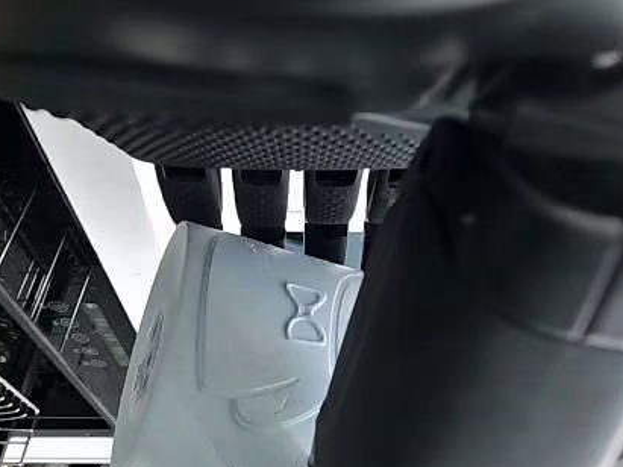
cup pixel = (229, 385)
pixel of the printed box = Not visible
